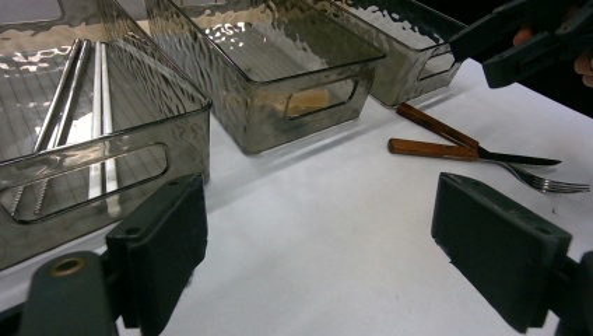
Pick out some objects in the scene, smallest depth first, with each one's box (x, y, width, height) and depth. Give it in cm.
- clear gray plastic bin: [0, 0, 211, 269], 18.1 cm
- metal chopstick: [101, 43, 19, 175], 22.6 cm
- metal chopstick: [88, 42, 14, 157], 22.7 cm
- metal chopstick: [10, 39, 73, 177], 24.8 cm
- metal chopstick: [34, 39, 57, 175], 25.7 cm
- fork with wooden handle: [387, 104, 203, 89], 32.4 cm
- clear gray plastic bin: [145, 0, 240, 154], 37.9 cm
- clear gray plastic bin: [306, 0, 158, 106], 46.7 cm

